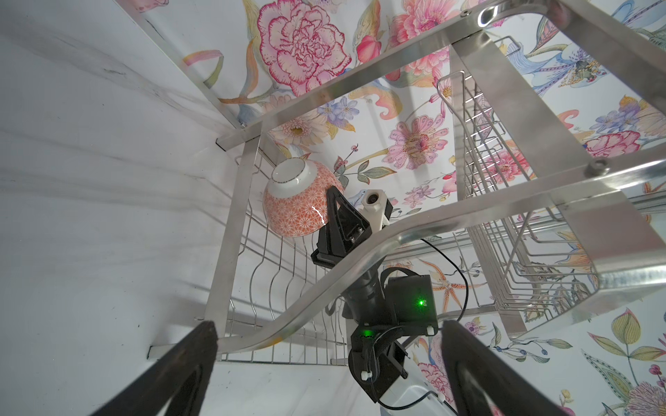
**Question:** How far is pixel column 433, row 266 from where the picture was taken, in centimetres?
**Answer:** 86.4 centimetres.

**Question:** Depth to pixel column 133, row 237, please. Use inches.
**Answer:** 8.8 inches.

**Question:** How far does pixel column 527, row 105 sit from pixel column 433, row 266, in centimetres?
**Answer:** 78.2 centimetres.

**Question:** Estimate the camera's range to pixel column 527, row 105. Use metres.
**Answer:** 0.177 metres.

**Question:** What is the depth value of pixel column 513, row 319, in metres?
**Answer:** 0.388 metres.

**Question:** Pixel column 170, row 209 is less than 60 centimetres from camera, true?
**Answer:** Yes.

